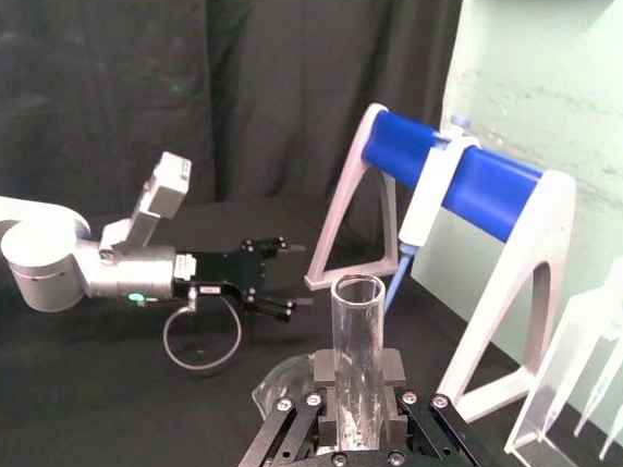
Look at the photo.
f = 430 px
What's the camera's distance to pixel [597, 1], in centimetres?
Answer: About 63.2 centimetres.
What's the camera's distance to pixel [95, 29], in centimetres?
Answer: About 66.9 centimetres.
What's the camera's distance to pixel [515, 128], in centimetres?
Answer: About 79.6 centimetres.
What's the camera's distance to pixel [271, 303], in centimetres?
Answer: About 46.7 centimetres.
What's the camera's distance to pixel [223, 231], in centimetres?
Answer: About 79.3 centimetres.
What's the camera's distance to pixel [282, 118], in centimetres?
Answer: About 87.0 centimetres.
